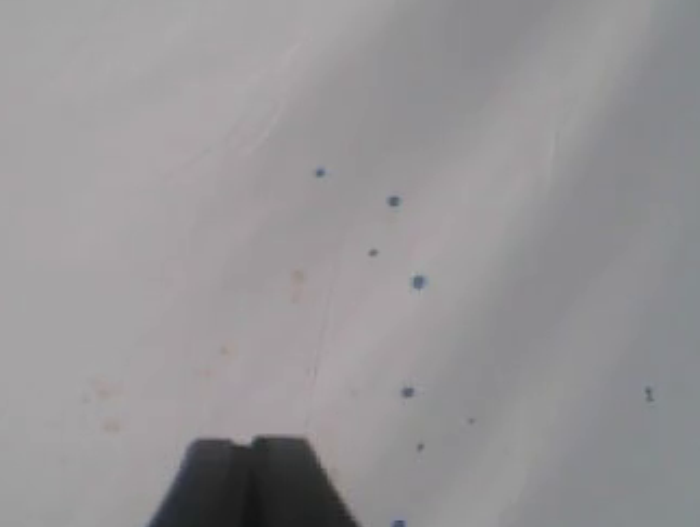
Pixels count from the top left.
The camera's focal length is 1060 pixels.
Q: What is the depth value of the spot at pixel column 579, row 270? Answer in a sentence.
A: The spot at pixel column 579, row 270 lies at roughly 79.2 cm from the camera.
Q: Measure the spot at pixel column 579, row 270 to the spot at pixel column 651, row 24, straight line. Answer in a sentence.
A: As the crow flies, the spot at pixel column 579, row 270 to the spot at pixel column 651, row 24 is 17.8 cm.
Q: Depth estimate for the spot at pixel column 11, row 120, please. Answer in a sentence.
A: Seen from the camera, the spot at pixel column 11, row 120 lies at a depth of 78.2 cm.
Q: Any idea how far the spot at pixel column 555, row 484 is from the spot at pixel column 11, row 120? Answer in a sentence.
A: Measured point to point, the spot at pixel column 555, row 484 and the spot at pixel column 11, row 120 are 48.6 cm apart.
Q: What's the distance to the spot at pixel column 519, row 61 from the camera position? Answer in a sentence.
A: The spot at pixel column 519, row 61 lies at roughly 77.2 cm from the camera.
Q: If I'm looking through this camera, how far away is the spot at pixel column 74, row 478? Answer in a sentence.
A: The estimated depth of the spot at pixel column 74, row 478 from the camera is 81.8 cm.
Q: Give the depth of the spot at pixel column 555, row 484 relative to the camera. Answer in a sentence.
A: In camera coordinates, the spot at pixel column 555, row 484 has a depth of 81.4 cm.
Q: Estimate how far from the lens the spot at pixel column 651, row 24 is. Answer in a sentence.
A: The range from the camera to the spot at pixel column 651, row 24 is 76.6 cm.
